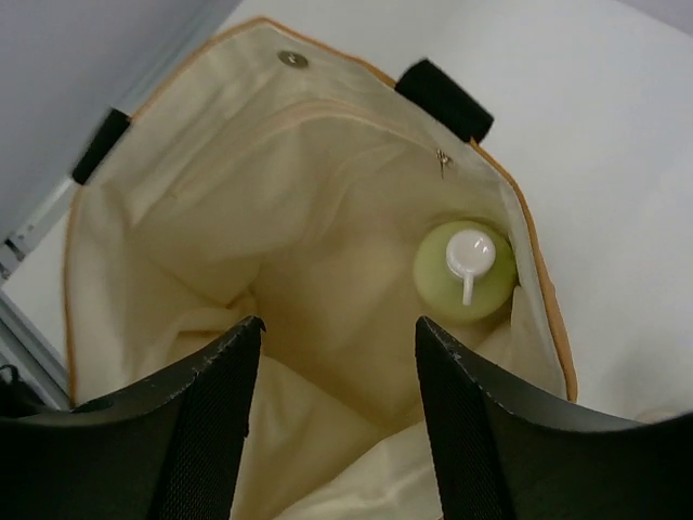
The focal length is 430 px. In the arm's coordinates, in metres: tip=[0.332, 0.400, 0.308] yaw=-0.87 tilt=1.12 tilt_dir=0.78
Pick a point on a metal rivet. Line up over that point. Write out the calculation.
Metal rivet: pixel (289, 59)
Spot straight below the gripper: (386, 350)
Error right in the image ~ -0.022 m
Error up in the image ~ 0.112 m
Image right, in the arm's axes = (cos(yaw), sin(yaw)) = (cos(-0.87), sin(-0.87)) = (0.645, -0.764)
Image up, in the arm's axes = (-sin(yaw), cos(yaw)) = (0.764, 0.645)
Move = error right * image right + error up * image up = -0.022 * (0.645, -0.764) + 0.112 * (0.764, 0.645) = (0.071, 0.089) m
Target = tip + move = (0.332, 0.400) + (0.071, 0.089) = (0.403, 0.489) m
Length of the move = sqrt(0.071**2 + 0.089**2) = 0.114 m
Lined up already (within 0.02 m)? 0.114 >= 0.02, so no
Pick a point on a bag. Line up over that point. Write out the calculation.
Bag: pixel (275, 186)
Spot straight below the gripper: (386, 350)
Error right in the image ~ -0.055 m
Error up in the image ~ 0.093 m
Image right, in the arm's axes = (cos(yaw), sin(yaw)) = (cos(-0.87), sin(-0.87)) = (0.645, -0.764)
Image up, in the arm's axes = (-sin(yaw), cos(yaw)) = (0.764, 0.645)
Move = error right * image right + error up * image up = -0.055 * (0.645, -0.764) + 0.093 * (0.764, 0.645) = (0.036, 0.102) m
Target = tip + move = (0.332, 0.400) + (0.036, 0.102) = (0.368, 0.502) m
Length of the move = sqrt(0.036**2 + 0.102**2) = 0.108 m
Lined up already (within 0.02 m)? 0.108 >= 0.02, so no
